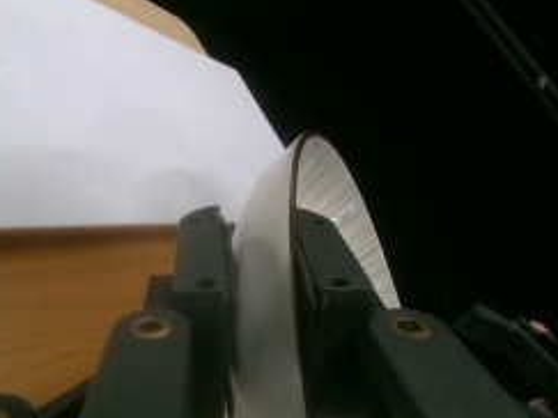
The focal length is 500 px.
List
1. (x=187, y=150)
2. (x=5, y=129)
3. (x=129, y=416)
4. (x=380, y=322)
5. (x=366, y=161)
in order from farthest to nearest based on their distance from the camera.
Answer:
(x=366, y=161) → (x=187, y=150) → (x=5, y=129) → (x=380, y=322) → (x=129, y=416)

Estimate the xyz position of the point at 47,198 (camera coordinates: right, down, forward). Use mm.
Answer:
(-110, -5, 222)

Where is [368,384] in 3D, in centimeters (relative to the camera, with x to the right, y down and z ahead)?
(1.2, 2.5, 7.3)

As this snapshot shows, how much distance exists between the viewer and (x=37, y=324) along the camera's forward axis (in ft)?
0.568

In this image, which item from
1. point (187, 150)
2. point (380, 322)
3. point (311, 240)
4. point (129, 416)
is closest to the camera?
point (129, 416)

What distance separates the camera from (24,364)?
0.160m

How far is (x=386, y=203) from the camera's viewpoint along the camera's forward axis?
135.4cm

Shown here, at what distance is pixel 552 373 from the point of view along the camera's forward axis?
365 mm

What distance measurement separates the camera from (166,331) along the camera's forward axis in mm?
69

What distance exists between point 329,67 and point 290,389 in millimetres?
1338

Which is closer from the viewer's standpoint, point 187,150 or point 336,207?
point 336,207

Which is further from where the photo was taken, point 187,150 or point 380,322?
point 187,150

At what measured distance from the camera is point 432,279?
1.351 m

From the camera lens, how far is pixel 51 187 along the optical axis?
22.9cm

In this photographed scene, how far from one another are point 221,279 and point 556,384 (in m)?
0.358

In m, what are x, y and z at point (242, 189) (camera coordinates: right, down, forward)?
(-0.033, -0.017, 0.432)

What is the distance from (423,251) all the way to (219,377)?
1327 mm

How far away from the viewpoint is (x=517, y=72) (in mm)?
1222

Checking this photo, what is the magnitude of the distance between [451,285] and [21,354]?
4.259ft

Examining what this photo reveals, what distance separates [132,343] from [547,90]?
133.1 cm

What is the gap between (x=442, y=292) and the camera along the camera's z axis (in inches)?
53.07

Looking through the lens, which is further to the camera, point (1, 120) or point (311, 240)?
point (1, 120)
